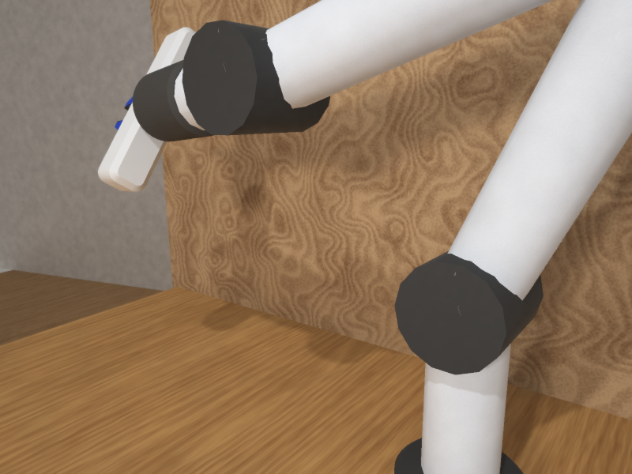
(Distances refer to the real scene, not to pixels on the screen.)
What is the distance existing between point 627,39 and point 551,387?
0.367m

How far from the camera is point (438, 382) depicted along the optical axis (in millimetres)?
308

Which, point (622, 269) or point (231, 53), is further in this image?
point (622, 269)

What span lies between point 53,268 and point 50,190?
2.038 feet

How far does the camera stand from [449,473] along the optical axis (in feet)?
1.029

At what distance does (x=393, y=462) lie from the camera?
398mm

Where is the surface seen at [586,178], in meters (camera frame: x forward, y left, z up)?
(0.244, -0.131, 0.029)

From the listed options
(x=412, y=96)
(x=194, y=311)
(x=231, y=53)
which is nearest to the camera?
(x=231, y=53)

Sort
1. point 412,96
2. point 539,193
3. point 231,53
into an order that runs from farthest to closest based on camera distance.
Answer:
point 412,96
point 231,53
point 539,193

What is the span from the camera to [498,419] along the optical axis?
1.006 feet

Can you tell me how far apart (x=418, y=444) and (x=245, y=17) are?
52.0cm

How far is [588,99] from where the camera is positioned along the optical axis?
229 mm

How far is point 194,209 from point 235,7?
0.287 meters

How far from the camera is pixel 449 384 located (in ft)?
0.991

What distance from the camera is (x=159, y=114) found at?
38.1 centimetres

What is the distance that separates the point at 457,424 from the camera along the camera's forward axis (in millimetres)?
304

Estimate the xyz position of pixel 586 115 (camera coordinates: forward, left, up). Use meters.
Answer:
(0.232, -0.124, 0.056)

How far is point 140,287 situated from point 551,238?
12.051 ft

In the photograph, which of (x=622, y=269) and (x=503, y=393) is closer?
(x=503, y=393)

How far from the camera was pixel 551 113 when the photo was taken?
0.241 m

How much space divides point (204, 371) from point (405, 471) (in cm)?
27.4

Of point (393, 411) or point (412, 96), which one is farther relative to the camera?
point (412, 96)

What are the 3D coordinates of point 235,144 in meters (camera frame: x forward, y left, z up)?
(0.676, 0.107, 0.123)
